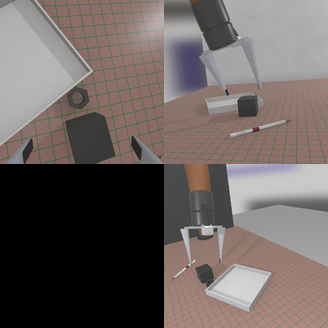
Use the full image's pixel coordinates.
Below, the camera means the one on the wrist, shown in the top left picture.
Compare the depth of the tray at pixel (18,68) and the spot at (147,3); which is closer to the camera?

tray at pixel (18,68)

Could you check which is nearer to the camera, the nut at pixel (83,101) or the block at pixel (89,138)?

block

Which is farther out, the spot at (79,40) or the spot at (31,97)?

spot at (79,40)

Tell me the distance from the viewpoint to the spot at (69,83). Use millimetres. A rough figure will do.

161

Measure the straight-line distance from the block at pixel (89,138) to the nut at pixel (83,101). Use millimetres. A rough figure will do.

46

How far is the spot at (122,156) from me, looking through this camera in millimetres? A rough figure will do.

165

